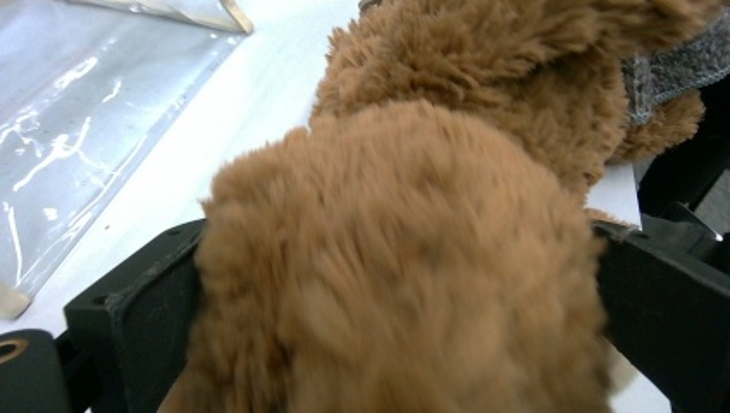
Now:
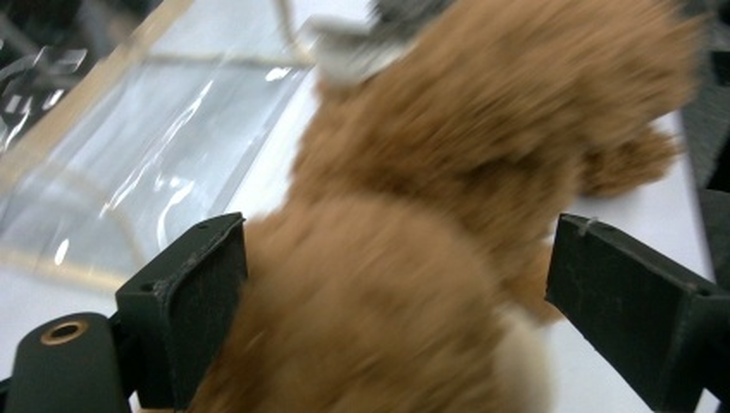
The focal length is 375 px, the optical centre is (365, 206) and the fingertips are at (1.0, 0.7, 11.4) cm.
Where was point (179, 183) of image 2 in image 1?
[62, 147]
